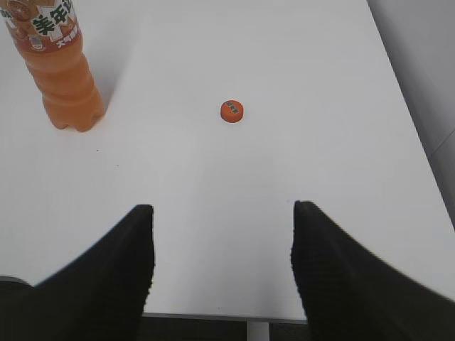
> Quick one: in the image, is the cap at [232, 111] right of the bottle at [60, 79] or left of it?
Right
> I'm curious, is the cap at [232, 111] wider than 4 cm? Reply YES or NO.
NO
